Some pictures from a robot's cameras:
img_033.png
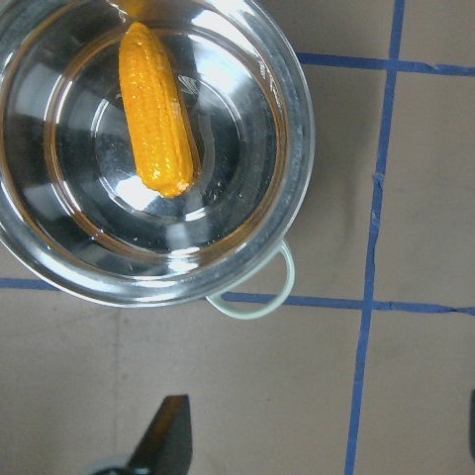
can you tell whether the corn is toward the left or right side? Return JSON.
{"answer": "left"}
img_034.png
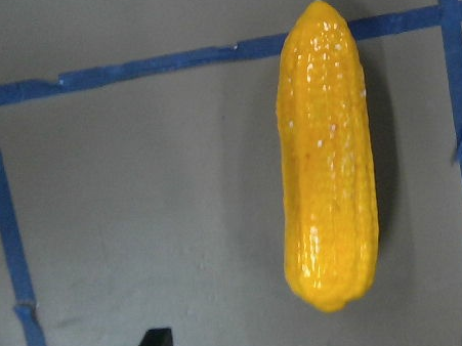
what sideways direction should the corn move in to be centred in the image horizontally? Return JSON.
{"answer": "left"}
